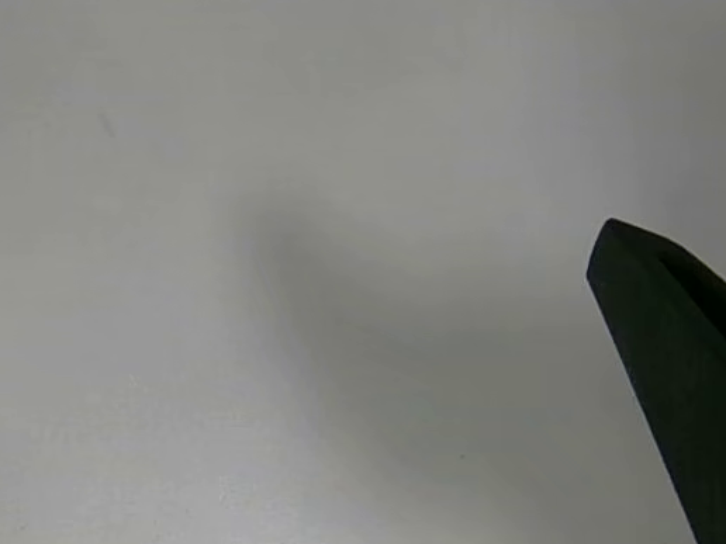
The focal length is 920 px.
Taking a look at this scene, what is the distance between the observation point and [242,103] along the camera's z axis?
24.4 cm

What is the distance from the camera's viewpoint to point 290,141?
0.241 metres

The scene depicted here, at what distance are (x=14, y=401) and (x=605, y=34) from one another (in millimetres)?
177

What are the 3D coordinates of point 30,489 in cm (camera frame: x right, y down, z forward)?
(-8.9, 5.9, 23.3)

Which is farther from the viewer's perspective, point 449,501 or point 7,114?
point 7,114

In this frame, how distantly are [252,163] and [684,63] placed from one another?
0.104 metres

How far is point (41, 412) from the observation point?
236 millimetres

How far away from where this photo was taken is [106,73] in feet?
0.817

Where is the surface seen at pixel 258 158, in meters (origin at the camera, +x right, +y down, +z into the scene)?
(-0.028, -0.030, 0.241)

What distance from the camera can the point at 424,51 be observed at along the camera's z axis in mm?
241

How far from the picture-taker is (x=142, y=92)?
24.7 centimetres

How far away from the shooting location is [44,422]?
0.235 metres

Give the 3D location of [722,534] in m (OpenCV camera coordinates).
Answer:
(0.035, 0.027, 0.101)

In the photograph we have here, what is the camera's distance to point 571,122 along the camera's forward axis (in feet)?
0.770

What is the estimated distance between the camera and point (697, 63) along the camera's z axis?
0.769 ft

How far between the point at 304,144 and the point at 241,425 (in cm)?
7.4

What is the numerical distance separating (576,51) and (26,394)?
0.165m

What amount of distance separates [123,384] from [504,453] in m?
0.096

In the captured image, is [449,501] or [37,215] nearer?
[449,501]

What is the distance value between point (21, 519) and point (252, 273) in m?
0.091
